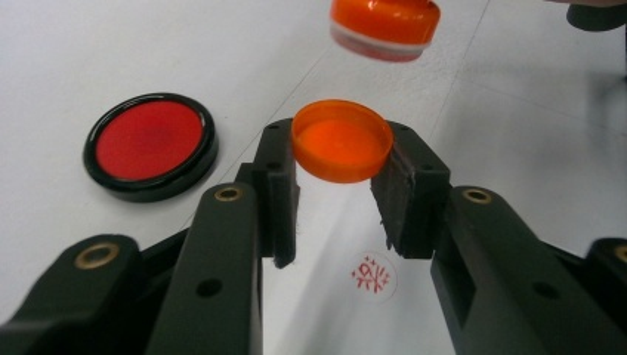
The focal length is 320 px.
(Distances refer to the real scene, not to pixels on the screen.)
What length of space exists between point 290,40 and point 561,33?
0.224 meters

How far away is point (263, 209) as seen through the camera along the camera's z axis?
0.081 metres

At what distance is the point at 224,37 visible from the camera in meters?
0.246

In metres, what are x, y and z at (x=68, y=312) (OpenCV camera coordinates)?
(-0.034, 0.019, 0.044)

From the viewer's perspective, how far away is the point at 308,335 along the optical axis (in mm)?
133

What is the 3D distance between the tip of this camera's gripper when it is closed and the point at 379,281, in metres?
0.069

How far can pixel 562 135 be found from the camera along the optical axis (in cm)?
20.0

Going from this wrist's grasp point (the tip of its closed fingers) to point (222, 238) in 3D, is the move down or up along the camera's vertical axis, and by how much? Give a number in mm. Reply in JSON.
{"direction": "down", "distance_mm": 16}

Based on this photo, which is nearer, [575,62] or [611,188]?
[611,188]

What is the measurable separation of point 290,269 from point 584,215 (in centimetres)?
15.8

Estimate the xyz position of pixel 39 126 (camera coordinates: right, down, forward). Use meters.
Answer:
(-0.167, -0.031, 0.194)

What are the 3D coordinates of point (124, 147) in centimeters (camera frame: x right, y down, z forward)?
(-10.1, -1.6, 17.0)

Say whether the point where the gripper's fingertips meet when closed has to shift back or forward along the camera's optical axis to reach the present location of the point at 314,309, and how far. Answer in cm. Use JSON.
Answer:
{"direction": "forward", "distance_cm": 3.1}

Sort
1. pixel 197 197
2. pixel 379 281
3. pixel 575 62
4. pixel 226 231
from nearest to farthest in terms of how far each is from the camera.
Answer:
pixel 226 231
pixel 379 281
pixel 197 197
pixel 575 62

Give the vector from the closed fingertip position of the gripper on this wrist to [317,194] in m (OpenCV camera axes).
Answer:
(-0.003, 0.014, 0.063)

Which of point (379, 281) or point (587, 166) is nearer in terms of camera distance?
point (379, 281)

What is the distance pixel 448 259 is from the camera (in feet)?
0.252

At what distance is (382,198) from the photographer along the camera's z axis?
0.328 ft

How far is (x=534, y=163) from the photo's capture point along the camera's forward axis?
187 mm

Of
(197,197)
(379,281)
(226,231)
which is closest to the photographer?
(226,231)

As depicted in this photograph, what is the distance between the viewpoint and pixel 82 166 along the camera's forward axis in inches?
7.02

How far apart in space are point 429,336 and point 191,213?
0.410 ft

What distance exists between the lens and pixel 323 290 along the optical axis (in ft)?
0.469

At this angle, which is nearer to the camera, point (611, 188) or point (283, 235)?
point (283, 235)

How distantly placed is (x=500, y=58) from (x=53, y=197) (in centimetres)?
30.5

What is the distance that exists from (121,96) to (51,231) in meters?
0.095

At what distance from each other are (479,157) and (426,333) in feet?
0.353
